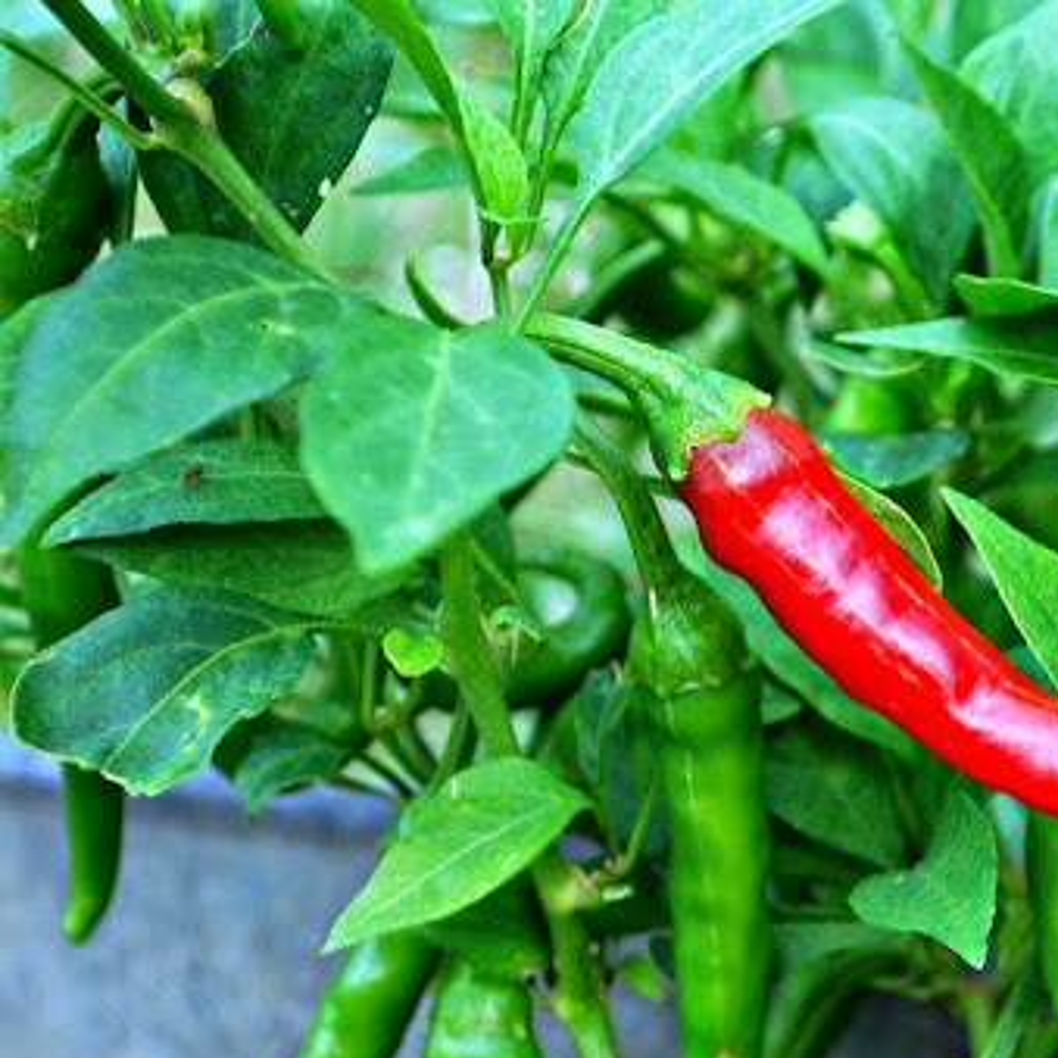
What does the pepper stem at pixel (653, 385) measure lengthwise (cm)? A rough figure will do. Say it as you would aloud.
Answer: Three centimetres.
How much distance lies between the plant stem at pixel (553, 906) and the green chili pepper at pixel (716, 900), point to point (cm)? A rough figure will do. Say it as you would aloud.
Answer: Three centimetres.
